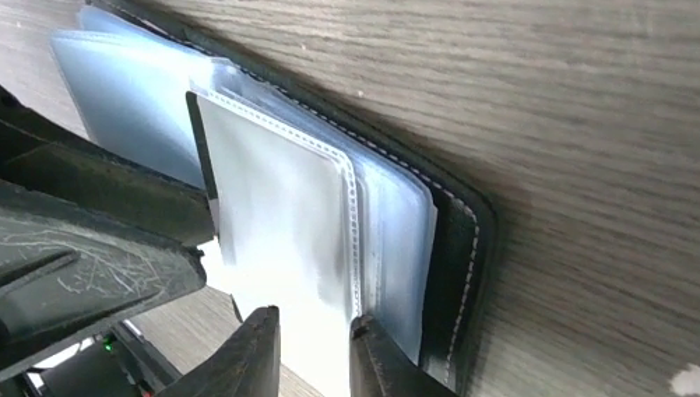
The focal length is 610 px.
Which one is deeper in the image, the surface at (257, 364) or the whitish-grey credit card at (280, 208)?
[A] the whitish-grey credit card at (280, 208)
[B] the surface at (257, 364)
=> A
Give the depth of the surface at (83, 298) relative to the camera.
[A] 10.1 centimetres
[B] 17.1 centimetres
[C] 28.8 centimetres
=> B
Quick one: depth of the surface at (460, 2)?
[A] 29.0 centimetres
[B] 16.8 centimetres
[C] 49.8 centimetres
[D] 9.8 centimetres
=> D
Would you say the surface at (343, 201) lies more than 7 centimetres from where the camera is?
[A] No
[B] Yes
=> B
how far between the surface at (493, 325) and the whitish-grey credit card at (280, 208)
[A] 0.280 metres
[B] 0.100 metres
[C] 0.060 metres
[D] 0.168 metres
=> C
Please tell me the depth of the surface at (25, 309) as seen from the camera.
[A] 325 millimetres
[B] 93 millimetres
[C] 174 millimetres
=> C
